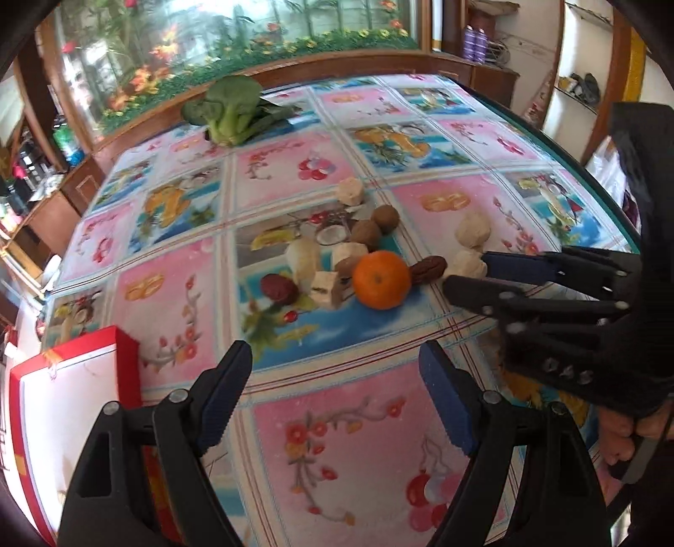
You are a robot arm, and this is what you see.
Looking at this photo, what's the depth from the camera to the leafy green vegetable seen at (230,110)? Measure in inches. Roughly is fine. 11
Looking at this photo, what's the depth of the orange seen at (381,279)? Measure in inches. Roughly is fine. 6
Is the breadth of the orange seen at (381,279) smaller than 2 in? yes
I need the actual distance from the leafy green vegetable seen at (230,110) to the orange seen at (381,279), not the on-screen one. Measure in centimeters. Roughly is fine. 30
